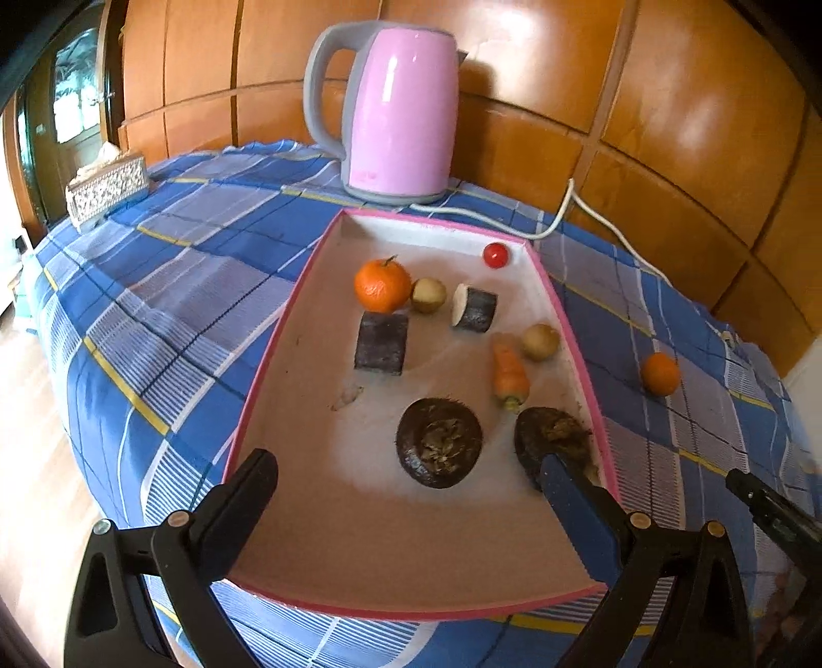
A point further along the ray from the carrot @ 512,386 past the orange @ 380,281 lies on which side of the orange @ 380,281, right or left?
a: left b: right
a: left

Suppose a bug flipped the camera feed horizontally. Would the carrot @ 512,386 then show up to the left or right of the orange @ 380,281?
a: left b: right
a: left

